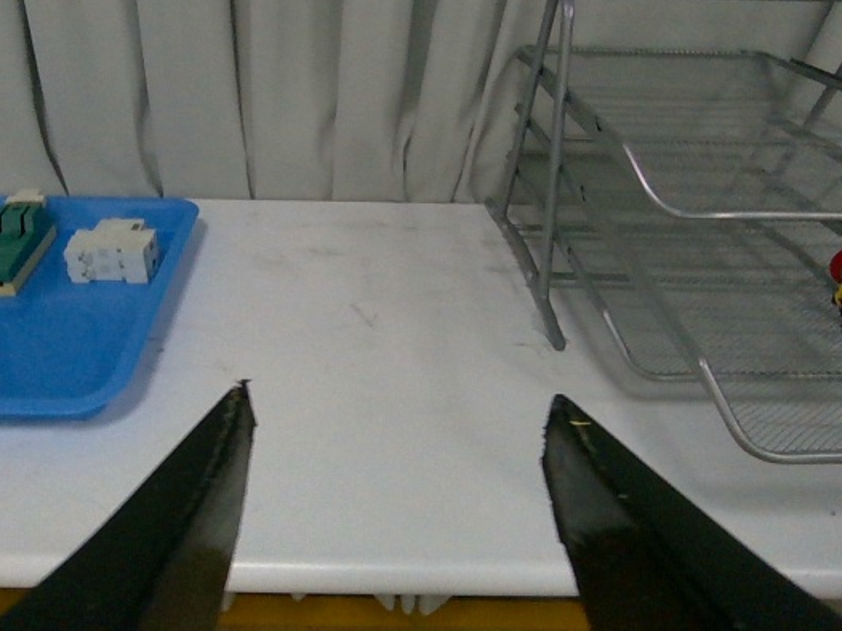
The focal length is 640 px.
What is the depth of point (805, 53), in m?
0.648
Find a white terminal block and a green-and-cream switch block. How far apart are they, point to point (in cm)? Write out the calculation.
White terminal block: pixel (109, 253), depth ~ 58.6 cm
Green-and-cream switch block: pixel (7, 257), depth ~ 58.6 cm
Difference across the image ~ 9.5 cm
Depth difference = 58.6 - 58.6 = 0.0 cm
Total distance = sqrt(difference across the image**2 + depth difference**2) = sqrt(9.5**2 + 0.0**2) = 9.5 cm
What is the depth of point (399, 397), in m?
0.481
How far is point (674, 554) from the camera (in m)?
0.067
